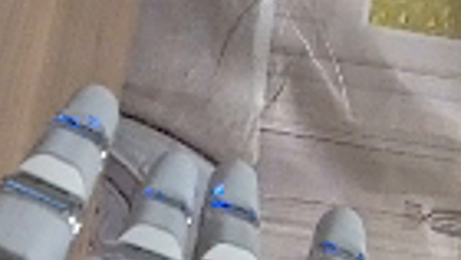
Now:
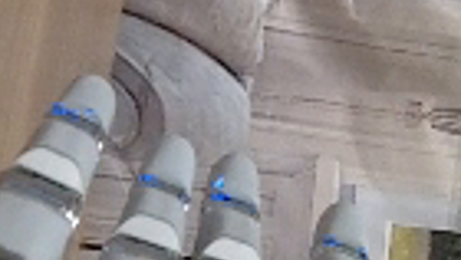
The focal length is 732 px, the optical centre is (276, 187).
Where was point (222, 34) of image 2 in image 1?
[217, 136]
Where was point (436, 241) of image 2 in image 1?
out of view
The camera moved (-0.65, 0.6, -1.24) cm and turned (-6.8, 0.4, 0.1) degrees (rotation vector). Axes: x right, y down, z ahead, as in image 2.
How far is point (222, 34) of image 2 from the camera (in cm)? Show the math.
In image 1: (217, 136)
Lens distortion: small, but non-square pixels can throw off triangulation
Estimated depth ≈ 50.6 cm
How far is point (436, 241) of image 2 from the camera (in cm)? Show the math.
In image 1: out of view, so can't triangulate
Estimated depth ≈ 52.7 cm
